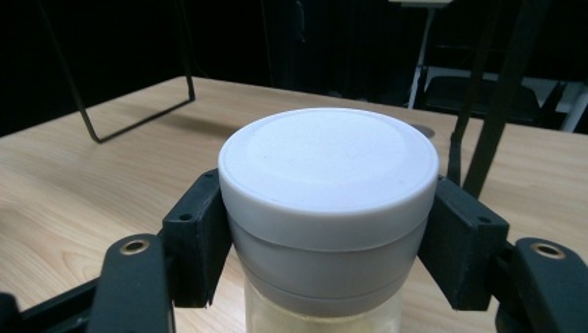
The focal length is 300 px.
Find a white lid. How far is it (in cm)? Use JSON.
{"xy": [329, 169], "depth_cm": 7.2}
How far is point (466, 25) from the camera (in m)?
1.030
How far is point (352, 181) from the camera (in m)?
0.069
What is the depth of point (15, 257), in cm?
26.4
